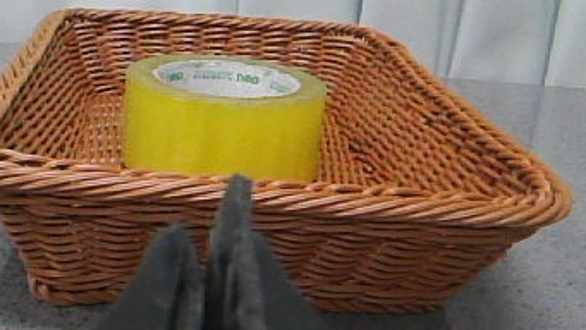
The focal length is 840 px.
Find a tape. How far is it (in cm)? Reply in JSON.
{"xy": [201, 112], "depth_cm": 40.4}
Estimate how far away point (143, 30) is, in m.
0.615
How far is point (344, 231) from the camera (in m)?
0.311
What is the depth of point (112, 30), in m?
0.613
